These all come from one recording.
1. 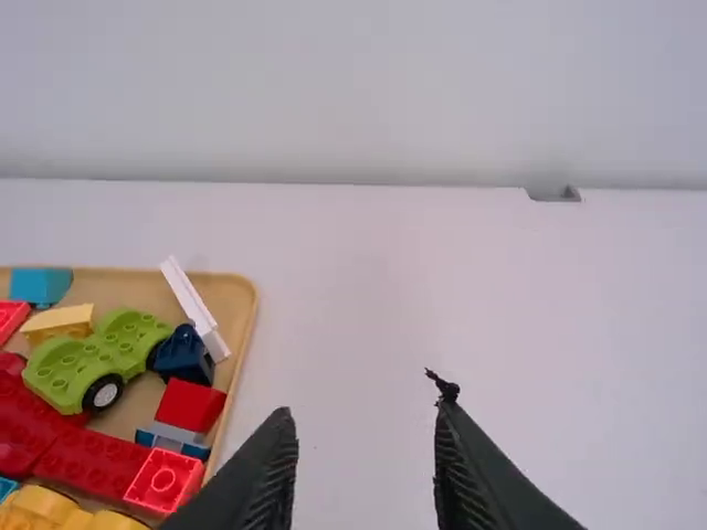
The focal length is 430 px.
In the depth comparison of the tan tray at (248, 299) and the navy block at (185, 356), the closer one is the navy block.
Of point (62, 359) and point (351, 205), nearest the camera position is point (62, 359).
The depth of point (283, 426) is 8 centimetres.
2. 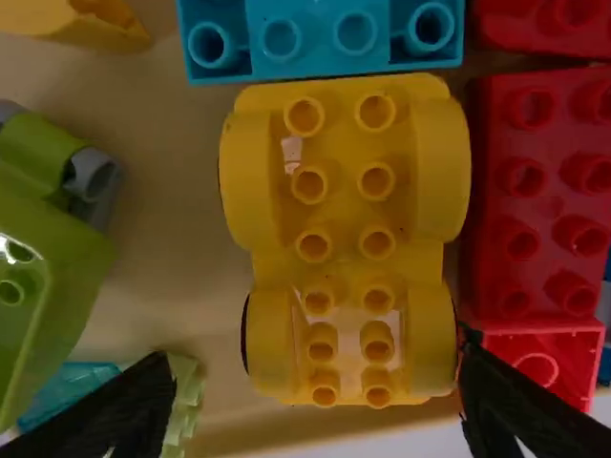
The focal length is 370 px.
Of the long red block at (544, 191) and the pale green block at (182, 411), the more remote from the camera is the pale green block.
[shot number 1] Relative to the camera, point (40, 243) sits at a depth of 44 centimetres.
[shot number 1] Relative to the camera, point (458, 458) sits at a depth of 7 centimetres.
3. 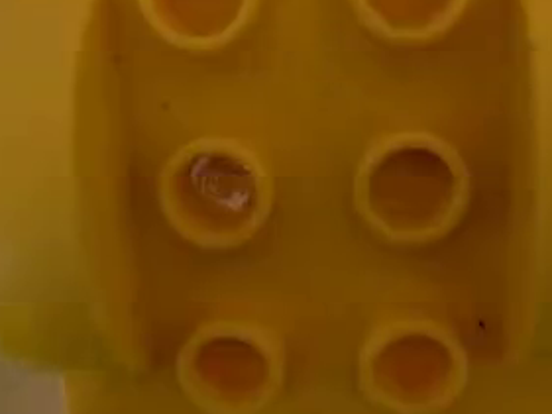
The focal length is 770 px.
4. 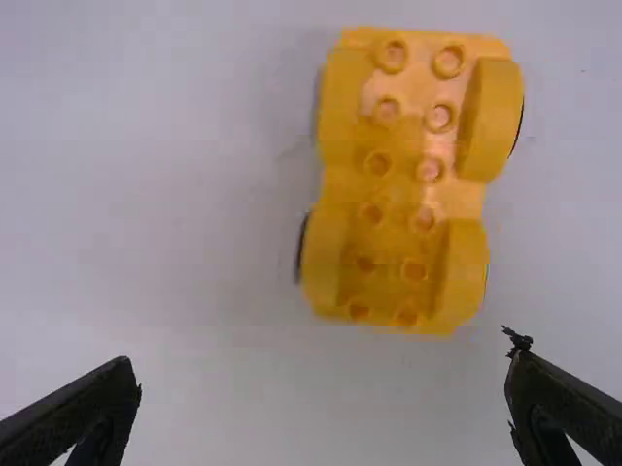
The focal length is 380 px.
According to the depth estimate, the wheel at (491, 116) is 11 centimetres from the camera.
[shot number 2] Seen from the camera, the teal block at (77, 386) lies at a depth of 14 centimetres.
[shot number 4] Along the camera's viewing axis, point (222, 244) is 16 centimetres out.
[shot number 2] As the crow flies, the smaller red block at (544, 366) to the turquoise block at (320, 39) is 11 centimetres.
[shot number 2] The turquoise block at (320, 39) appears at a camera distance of 8 centimetres.
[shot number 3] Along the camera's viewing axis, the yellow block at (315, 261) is 7 centimetres out.
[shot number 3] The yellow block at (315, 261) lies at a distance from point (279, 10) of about 2 centimetres.
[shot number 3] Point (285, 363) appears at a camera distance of 7 centimetres.
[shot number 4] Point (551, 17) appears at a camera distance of 13 centimetres.
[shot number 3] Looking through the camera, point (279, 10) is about 7 centimetres away.
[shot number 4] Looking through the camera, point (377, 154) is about 12 centimetres away.
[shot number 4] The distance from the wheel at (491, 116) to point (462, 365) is 10 centimetres.
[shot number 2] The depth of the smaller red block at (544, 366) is 10 centimetres.
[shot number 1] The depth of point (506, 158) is 55 centimetres.
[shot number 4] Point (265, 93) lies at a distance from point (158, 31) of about 5 centimetres.
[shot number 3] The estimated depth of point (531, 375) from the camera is 7 centimetres.
